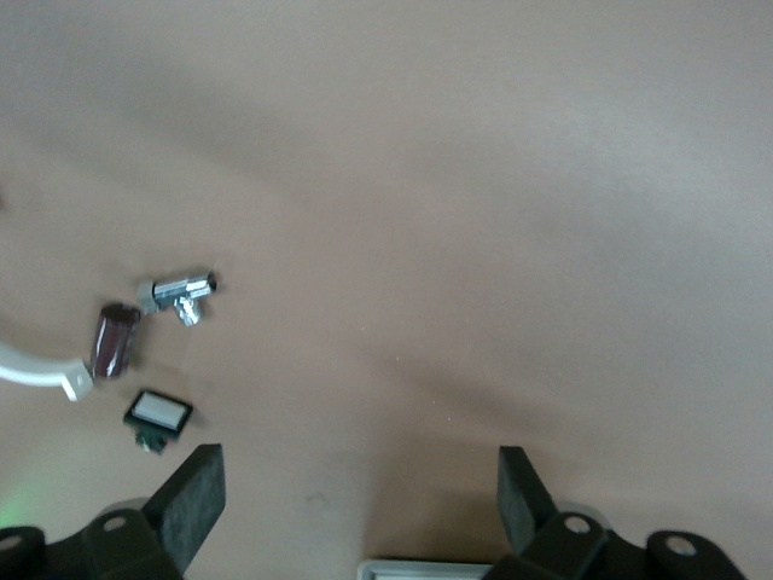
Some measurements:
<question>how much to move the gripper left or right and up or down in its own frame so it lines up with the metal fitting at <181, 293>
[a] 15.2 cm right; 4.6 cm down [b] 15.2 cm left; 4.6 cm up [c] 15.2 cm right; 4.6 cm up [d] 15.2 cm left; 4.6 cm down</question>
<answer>[b]</answer>
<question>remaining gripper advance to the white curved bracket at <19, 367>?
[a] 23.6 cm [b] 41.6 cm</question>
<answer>[a]</answer>
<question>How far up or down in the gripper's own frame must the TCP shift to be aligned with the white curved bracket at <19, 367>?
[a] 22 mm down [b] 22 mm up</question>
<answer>[a]</answer>
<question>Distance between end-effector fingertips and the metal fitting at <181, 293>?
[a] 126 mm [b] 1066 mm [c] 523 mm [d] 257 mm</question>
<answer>[d]</answer>
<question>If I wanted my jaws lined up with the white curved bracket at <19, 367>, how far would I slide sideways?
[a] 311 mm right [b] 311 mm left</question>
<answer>[b]</answer>
